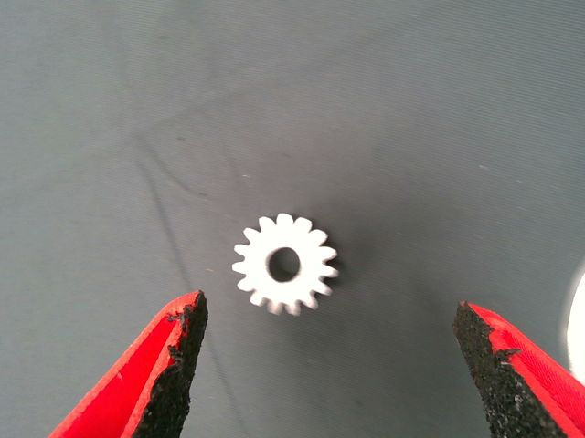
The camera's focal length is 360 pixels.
Which sits closer to the camera, point (x=178, y=98) or point (x=262, y=286), in this frame? Answer: Point (x=262, y=286), it seems.
For this image, determine the depth of the loose planetary gear at (x=284, y=264). (in inches) Round it. Answer: That's 6 in.
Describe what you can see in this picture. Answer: A small white gear with a round hole in its centre lies on a dark grey surface, between two open red gripper fingers with black, rough-looking pads, and part of a white object shows at the right edge.
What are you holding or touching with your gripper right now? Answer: My gripper isn't holding anything; its fingers are open.
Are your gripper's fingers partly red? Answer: Yes, red and black.
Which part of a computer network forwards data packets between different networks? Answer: A router
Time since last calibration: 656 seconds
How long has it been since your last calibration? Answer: 656 seconds
